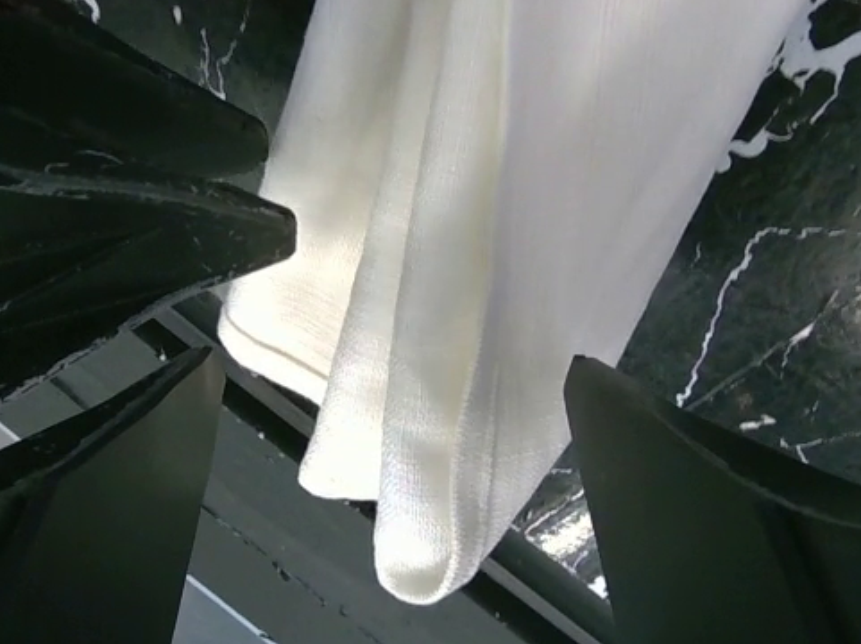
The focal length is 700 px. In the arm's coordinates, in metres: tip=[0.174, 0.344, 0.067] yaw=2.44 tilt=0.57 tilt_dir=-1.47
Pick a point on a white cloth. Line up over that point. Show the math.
White cloth: pixel (552, 20)
Spot straight below the gripper: (387, 368)
Error right in the picture ≈ 0.025 m
Error up in the picture ≈ 0.070 m
Picture right, in the arm's axes = (cos(yaw), sin(yaw)) = (cos(2.44), sin(2.44)) = (-0.764, 0.645)
Picture up, in the arm's axes = (-sin(yaw), cos(yaw)) = (-0.645, -0.764)
Move = error right * picture right + error up * picture up = 0.025 * (-0.764, 0.645) + 0.070 * (-0.645, -0.764) = (-0.064, -0.037) m
New position = tip + move = (0.174, 0.344) + (-0.064, -0.037) = (0.110, 0.307) m
Length of the move = sqrt((-0.064)^2 + (-0.037)^2) = 0.074 m
Lined up already (within 0.02 m)? 0.074 >= 0.02, so no
